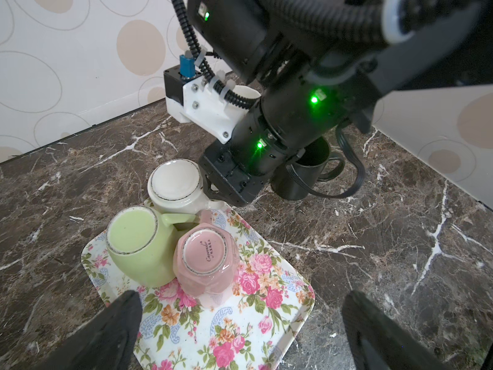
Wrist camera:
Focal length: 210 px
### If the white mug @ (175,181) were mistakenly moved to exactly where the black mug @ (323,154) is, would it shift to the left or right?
right

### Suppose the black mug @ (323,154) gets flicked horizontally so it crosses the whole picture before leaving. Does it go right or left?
left

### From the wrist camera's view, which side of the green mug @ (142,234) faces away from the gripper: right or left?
left

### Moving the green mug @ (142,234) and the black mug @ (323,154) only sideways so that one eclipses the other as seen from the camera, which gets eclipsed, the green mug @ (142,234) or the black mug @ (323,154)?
the black mug

